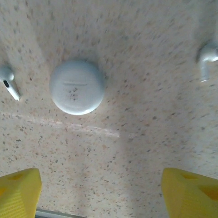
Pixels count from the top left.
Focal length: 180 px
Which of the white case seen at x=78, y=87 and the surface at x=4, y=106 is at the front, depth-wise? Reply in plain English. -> In this photo, of the white case seen at x=78, y=87 and the surface at x=4, y=106, the one closer to the camera is the white case seen at x=78, y=87.
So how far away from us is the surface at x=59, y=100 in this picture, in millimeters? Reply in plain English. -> From the lens, the surface at x=59, y=100 is about 155 millimeters away.
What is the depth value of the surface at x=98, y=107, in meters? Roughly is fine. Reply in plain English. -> The depth of the surface at x=98, y=107 is 0.18 meters.
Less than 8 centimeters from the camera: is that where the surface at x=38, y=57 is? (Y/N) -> N
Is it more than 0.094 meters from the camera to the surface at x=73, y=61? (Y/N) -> Y
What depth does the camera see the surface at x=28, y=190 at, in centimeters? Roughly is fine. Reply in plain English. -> Looking through the camera, the surface at x=28, y=190 is about 8 centimeters away.
